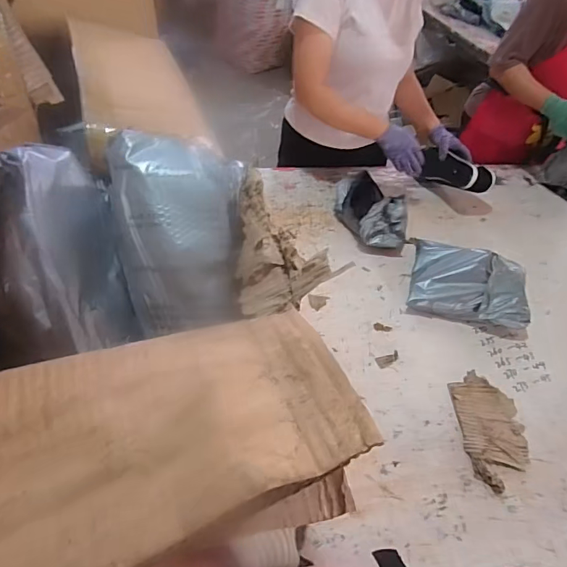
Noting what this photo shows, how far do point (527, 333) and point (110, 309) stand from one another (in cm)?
93.1

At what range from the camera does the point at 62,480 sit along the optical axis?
24.6 centimetres

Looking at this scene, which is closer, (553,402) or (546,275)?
(553,402)

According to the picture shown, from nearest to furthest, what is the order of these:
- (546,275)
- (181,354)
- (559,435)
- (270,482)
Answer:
(270,482) → (181,354) → (559,435) → (546,275)

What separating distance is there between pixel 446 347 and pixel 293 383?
76.3 cm

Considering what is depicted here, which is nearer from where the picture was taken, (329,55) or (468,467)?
(468,467)

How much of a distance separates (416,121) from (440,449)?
973 millimetres

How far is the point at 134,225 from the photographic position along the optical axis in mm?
400

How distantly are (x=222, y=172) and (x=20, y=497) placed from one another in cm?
31.5

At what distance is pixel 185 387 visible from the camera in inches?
11.00

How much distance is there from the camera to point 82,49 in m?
0.563

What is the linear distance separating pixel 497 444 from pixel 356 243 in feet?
1.880

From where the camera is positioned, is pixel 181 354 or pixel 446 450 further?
pixel 446 450

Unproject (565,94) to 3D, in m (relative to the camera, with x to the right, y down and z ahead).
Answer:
(0.906, -0.609, 1.407)

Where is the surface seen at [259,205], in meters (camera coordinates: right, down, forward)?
(-0.025, -0.080, 0.453)

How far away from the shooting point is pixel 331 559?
0.650m

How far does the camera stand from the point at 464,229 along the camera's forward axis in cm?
121.2

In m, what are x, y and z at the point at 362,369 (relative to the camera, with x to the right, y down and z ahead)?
(0.160, 0.175, 0.888)

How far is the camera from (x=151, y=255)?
39.6 centimetres

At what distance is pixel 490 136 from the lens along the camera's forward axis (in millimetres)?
1551

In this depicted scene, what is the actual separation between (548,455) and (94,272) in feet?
2.728

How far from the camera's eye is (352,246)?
1151mm

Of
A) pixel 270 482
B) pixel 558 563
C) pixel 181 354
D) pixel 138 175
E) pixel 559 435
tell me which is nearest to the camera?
pixel 270 482
